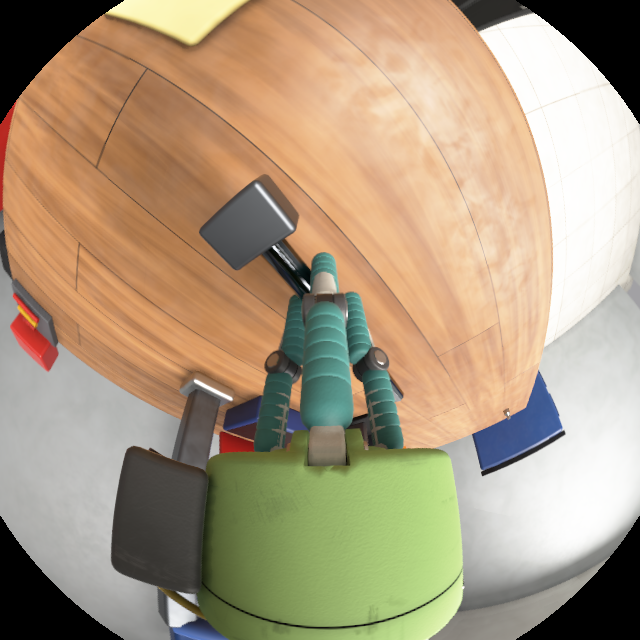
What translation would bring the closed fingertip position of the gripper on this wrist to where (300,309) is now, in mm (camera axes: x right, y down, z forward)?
(-14, 5, 0)

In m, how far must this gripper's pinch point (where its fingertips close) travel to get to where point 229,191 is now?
0.150

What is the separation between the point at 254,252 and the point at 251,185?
0.104 feet

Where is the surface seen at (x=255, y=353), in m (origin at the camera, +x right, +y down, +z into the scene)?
(-0.103, 0.054, 0.349)

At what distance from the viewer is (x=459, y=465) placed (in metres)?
1.917

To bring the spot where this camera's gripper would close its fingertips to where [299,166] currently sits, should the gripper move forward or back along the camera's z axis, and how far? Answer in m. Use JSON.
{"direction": "forward", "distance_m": 0.035}

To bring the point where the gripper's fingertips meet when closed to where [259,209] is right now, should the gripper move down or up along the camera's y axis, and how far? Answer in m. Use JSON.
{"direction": "up", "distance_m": 0.035}

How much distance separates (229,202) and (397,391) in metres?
0.217

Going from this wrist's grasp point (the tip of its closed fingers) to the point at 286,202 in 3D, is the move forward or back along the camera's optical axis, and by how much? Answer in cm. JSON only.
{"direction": "back", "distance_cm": 3.7}

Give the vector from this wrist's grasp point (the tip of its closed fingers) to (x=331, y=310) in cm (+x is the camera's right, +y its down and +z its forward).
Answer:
(0.1, 0.8, -5.8)

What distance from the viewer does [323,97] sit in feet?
0.398

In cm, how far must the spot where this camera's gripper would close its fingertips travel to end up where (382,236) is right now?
12.7

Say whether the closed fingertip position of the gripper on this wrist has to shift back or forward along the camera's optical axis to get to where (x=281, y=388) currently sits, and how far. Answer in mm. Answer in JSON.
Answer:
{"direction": "back", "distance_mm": 30}

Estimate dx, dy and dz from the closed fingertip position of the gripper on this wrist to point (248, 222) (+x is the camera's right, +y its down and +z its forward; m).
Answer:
(-0.034, -0.031, -0.044)

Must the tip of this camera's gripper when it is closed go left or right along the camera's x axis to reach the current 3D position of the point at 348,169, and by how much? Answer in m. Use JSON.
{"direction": "right", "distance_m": 0.022}

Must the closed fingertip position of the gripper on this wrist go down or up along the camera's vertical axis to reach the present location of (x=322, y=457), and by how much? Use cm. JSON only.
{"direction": "down", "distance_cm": 4.0}

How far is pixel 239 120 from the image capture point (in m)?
0.132

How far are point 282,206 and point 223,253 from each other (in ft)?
0.119

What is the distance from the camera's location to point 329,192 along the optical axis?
185mm

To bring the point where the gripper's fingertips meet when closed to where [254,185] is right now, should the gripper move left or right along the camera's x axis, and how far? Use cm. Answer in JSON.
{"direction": "left", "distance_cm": 2.9}
